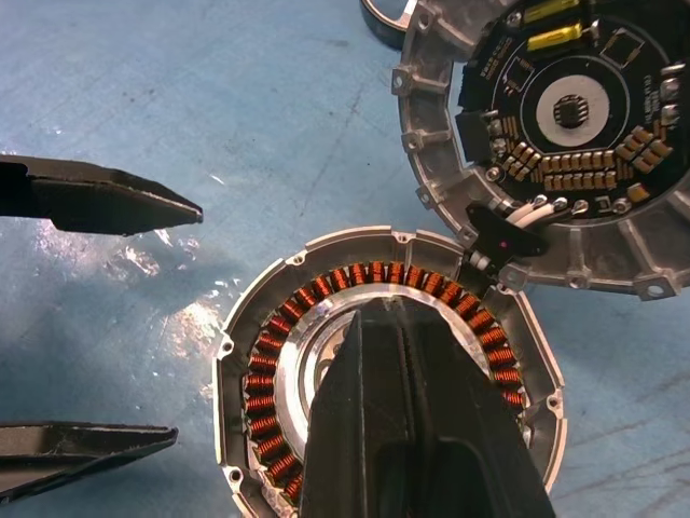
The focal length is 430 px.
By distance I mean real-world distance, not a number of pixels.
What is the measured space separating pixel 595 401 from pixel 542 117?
9.5cm

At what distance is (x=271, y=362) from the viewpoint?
12.9cm

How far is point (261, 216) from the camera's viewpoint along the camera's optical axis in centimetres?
18.6

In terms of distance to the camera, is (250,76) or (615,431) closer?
(615,431)

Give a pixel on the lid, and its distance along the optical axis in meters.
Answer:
(560, 141), 0.104 meters

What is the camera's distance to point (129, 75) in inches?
9.48

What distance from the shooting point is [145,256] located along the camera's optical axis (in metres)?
0.180

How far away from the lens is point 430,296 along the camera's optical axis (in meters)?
0.133

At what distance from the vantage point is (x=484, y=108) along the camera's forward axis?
0.113 m

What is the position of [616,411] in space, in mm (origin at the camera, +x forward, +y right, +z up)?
(137, 90, -50)

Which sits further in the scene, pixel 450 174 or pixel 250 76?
pixel 250 76

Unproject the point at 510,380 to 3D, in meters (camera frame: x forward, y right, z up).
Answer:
(0.119, 0.048, -0.034)

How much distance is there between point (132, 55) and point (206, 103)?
6.9 centimetres

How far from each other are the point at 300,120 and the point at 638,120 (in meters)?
0.153

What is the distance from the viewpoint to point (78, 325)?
6.56 inches

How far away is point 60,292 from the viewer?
17.4 cm

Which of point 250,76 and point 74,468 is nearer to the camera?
point 74,468

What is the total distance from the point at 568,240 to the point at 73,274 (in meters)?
0.185
